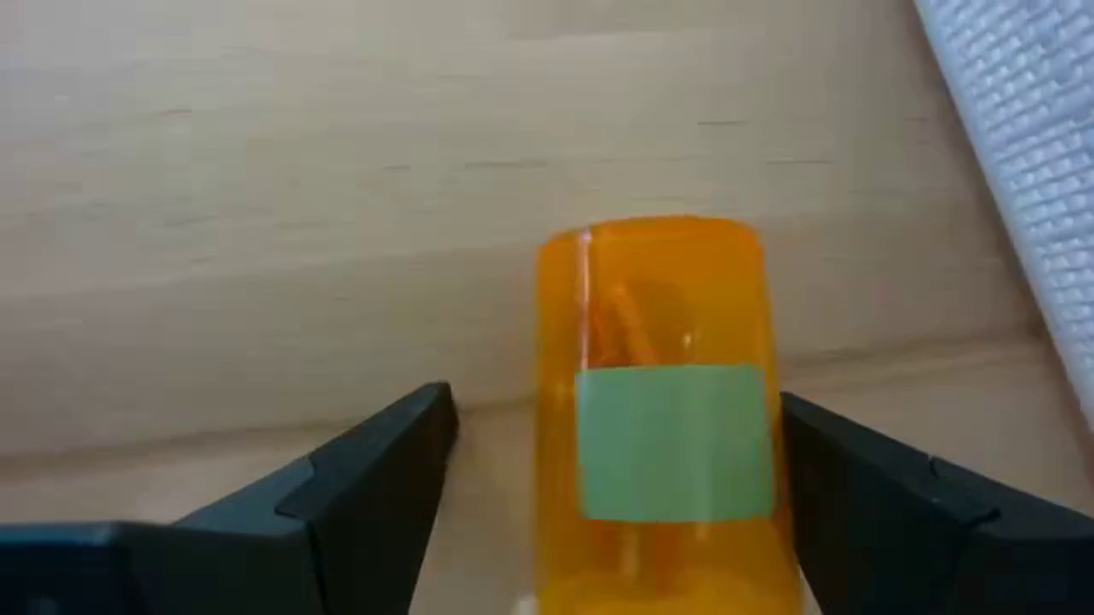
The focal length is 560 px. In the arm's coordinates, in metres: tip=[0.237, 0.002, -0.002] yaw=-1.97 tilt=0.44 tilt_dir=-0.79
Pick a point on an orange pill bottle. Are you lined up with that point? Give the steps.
Orange pill bottle: pixel (658, 410)
Going straight down, the gripper lands at: (603, 408)
Gap right in the image ≈ 0.000 m
Gap up in the image ≈ 0.003 m
Image right, in the arm's axes = (cos(yaw), sin(yaw)) = (cos(-1.97), sin(-1.97)) = (-0.389, -0.921)
Image up, in the arm's axes = (-sin(yaw), cos(yaw)) = (0.921, -0.389)
Move = gap right · image right + gap up · image up = 0.000 · (-0.389, -0.921) + 0.003 · (0.921, -0.389) = (0.003, -0.001) m
Goal = tip + move = (0.237, 0.002) + (0.003, -0.001) = (0.240, 0.001) m
Distance to move = √(0.003² + (-0.001)²) = 0.003 m
Lined up (within 0.02 m)? 0.003 < 0.02, so yes
